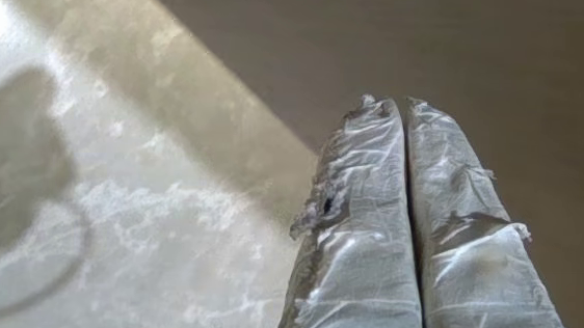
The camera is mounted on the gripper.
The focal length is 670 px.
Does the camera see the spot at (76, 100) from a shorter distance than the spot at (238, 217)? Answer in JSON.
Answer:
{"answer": true}
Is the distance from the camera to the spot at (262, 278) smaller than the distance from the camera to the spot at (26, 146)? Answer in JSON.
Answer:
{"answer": false}
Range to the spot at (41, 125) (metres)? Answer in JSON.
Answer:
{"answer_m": 0.450}
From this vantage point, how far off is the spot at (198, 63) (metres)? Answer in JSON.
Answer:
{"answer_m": 0.491}
